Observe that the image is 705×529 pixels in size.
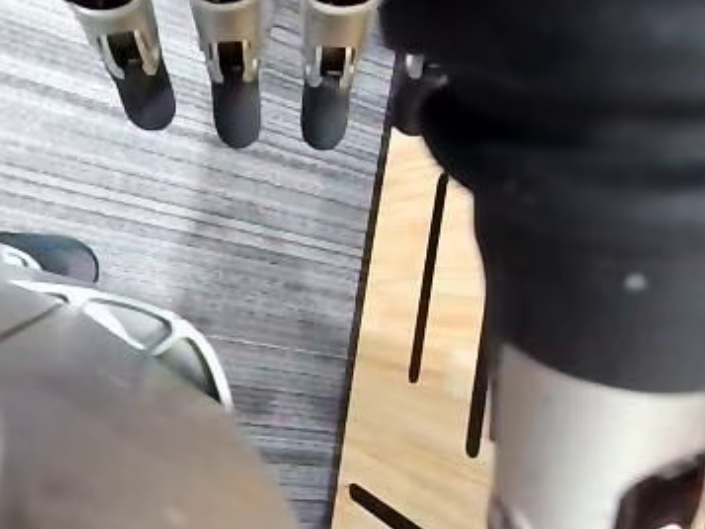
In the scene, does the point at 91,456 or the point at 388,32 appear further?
the point at 91,456

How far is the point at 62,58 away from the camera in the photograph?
55.7 centimetres

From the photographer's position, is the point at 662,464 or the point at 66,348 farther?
the point at 66,348

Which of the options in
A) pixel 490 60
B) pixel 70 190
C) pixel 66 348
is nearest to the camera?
pixel 490 60

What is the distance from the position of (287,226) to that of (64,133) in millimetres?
242

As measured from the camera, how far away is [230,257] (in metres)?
0.62

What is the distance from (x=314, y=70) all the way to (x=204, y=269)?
46.8 cm

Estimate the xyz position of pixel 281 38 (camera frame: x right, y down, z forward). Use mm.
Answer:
(-80, -250, 666)

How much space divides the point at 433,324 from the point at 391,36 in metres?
0.52

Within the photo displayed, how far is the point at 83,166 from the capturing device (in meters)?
0.56

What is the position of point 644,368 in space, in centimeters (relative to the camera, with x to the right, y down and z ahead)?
(2.9, 1.0, 6.3)

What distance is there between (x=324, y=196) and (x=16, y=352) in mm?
544

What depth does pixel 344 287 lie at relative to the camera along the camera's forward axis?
67.8 cm

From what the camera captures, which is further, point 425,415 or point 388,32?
point 425,415

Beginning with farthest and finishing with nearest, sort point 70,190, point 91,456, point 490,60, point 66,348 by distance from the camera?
1. point 70,190
2. point 66,348
3. point 91,456
4. point 490,60

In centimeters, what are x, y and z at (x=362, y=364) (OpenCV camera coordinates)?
(1.0, 11.2, 66.8)

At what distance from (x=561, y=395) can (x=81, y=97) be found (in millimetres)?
598

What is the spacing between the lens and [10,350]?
14.4 cm

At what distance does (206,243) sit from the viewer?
61.4cm

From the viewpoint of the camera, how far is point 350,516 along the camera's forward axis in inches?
24.96

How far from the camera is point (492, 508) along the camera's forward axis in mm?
83

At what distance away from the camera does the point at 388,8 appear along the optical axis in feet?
0.23

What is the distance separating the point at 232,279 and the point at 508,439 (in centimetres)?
56.7
